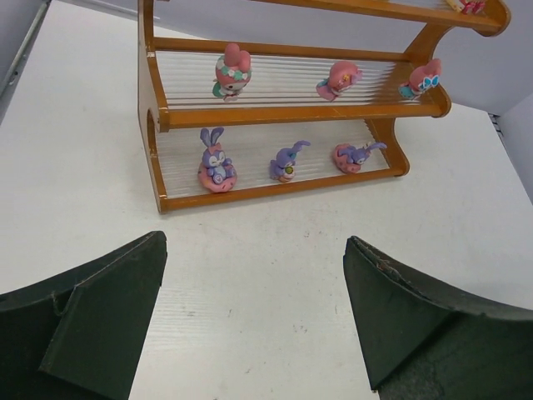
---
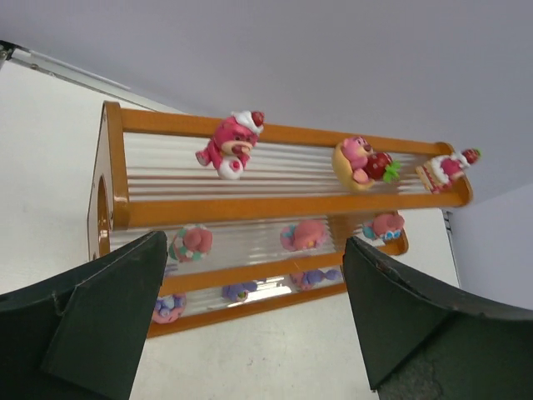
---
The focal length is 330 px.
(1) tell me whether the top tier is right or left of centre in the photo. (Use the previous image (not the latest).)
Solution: Right.
